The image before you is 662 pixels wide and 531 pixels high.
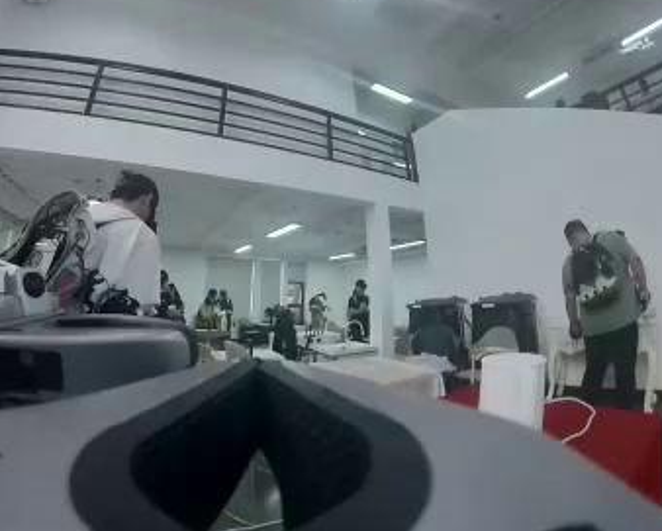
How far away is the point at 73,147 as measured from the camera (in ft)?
6.40

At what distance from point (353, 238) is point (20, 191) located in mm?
5317

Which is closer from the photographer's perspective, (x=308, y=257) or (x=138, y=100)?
(x=138, y=100)

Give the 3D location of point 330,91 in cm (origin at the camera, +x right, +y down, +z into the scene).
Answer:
(4.9, -233.6, 358.5)

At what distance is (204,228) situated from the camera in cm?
433.9

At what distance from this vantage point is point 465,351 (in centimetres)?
260.9

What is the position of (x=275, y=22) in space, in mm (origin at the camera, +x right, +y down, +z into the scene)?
(-651, -3285, 3161)

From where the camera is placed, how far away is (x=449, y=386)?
93.24 inches

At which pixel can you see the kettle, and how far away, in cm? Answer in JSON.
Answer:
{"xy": [512, 388], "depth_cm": 52.0}

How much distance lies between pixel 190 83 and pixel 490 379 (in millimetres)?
3491

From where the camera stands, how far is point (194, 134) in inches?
100.57

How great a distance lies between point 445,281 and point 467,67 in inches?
156.71

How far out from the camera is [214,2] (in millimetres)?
2672

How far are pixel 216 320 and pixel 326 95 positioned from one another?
13.355 ft

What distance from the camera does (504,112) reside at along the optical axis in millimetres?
2970

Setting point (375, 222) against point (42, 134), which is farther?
point (375, 222)

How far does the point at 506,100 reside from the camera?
5491 mm

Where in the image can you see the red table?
[614,441]

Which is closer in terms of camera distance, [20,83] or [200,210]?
[20,83]
